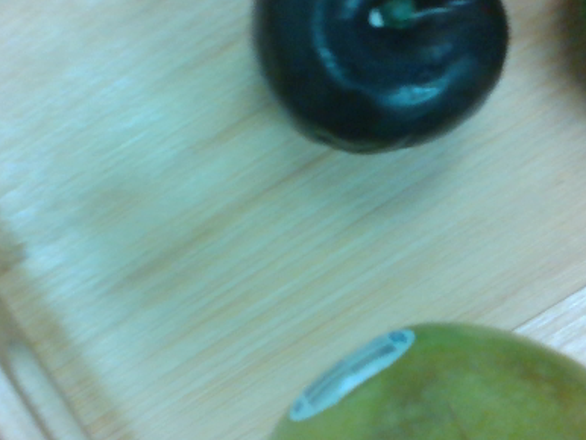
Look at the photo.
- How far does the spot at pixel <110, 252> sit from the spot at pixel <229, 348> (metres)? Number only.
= 0.041
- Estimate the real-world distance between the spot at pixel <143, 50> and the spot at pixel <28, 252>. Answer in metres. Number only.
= 0.061
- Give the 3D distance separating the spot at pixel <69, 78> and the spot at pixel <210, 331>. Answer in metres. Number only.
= 0.077
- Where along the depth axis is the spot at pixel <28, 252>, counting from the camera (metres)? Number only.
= 0.239
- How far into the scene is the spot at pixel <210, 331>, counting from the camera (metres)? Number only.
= 0.246
